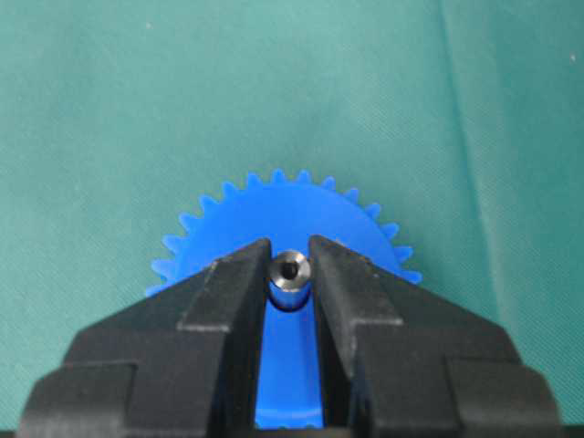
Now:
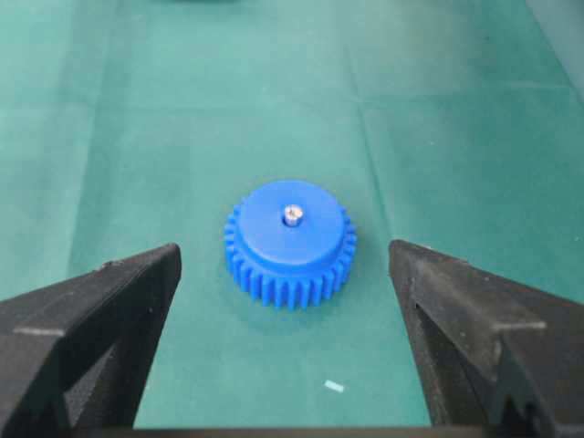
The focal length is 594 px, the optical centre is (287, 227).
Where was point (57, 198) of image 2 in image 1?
out of view
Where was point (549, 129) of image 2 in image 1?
out of view
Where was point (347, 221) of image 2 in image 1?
hidden
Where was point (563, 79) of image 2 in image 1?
out of view
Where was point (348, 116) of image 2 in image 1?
out of view
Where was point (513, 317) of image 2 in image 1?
on the gripper
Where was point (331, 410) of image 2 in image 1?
out of view
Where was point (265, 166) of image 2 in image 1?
[233, 108]
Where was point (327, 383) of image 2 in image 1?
out of view
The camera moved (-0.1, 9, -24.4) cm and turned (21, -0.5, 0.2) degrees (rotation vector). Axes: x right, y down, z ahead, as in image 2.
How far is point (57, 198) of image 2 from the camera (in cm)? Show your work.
Match in image 1: out of view, so can't triangulate
Estimated depth ≈ 45.4 cm
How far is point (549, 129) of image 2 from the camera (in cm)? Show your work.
Match in image 1: out of view, so can't triangulate
Estimated depth ≈ 51.9 cm
